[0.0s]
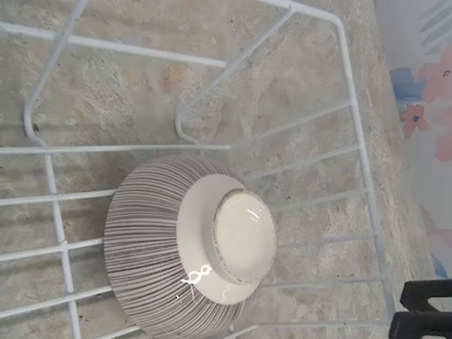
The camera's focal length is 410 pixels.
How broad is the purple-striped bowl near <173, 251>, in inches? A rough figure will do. 4 inches
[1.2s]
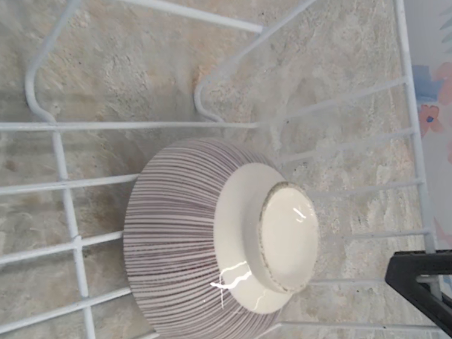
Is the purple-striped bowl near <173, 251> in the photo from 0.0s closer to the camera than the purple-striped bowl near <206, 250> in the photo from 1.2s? no
